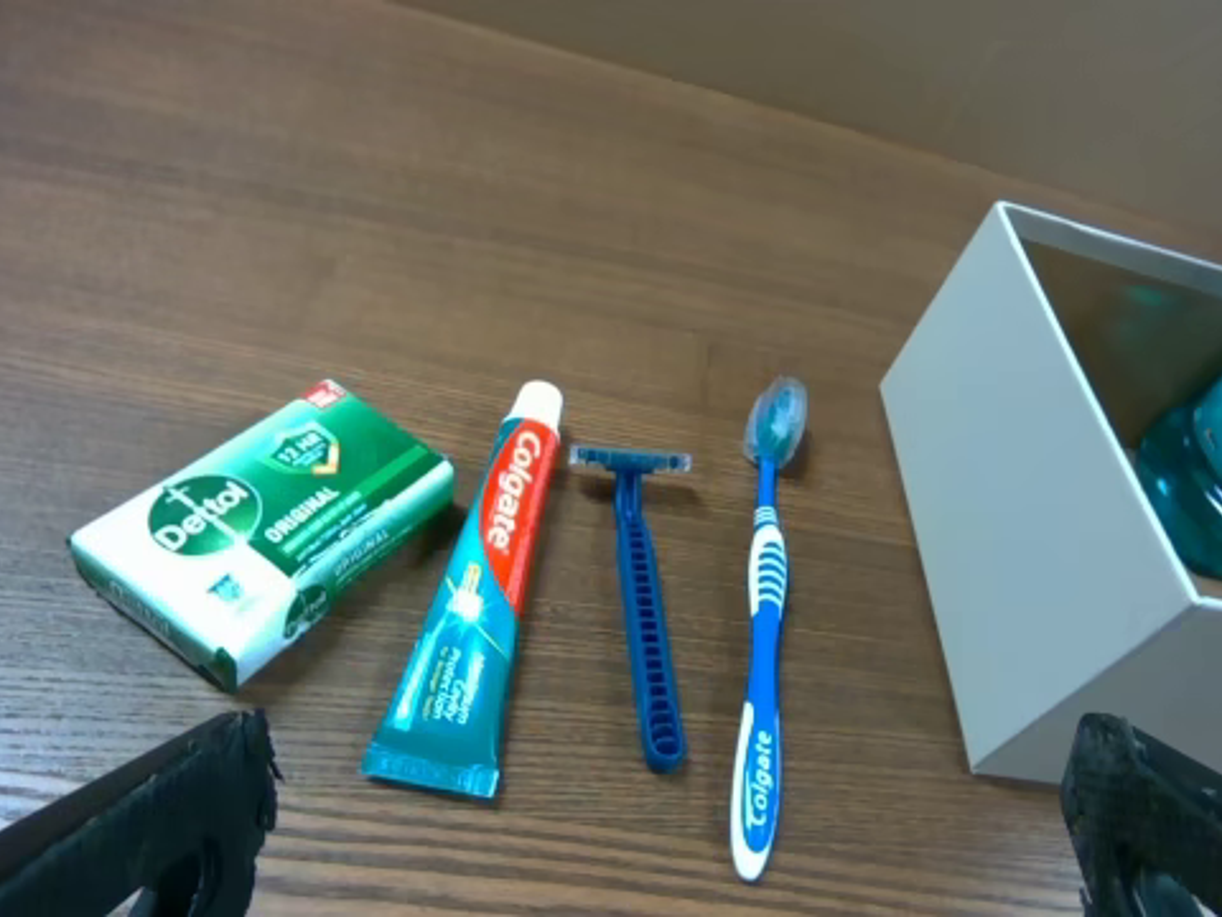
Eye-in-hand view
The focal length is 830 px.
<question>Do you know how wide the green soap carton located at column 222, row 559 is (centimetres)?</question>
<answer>5.4 centimetres or so.</answer>
